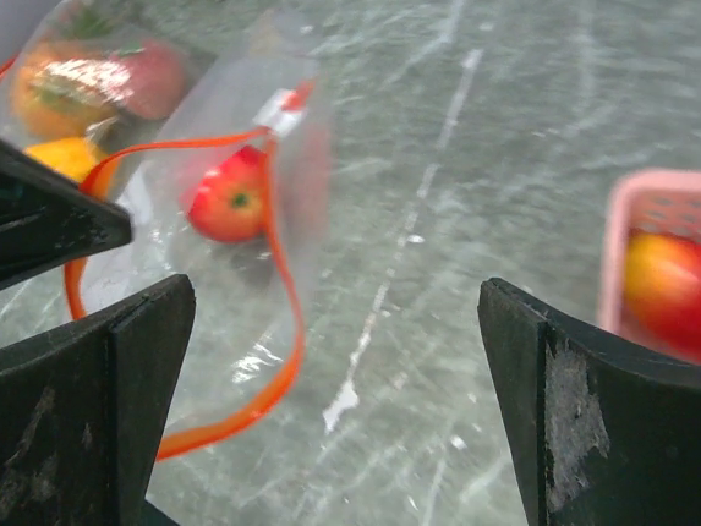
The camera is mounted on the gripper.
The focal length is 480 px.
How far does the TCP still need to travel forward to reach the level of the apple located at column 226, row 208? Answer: Approx. 145 mm
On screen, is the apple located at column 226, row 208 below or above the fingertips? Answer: Above
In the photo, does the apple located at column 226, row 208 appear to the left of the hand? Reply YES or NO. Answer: YES
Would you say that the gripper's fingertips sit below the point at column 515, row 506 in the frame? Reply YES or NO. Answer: NO
